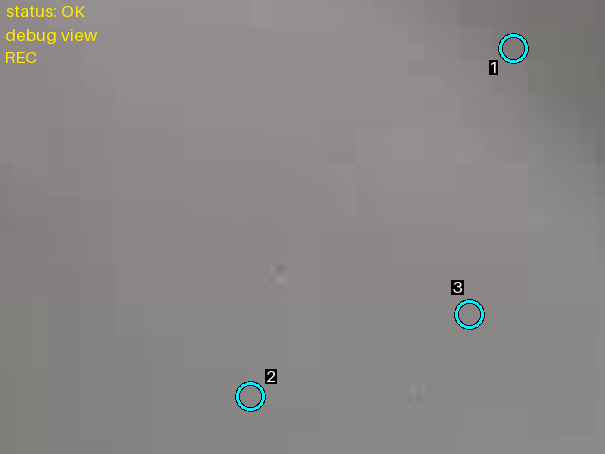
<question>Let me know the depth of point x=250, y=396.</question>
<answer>approximately 23.3 centimeters</answer>
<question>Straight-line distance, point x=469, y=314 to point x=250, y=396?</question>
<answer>approximately 6.8 centimeters</answer>
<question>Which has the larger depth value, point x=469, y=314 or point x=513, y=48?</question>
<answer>point x=513, y=48</answer>
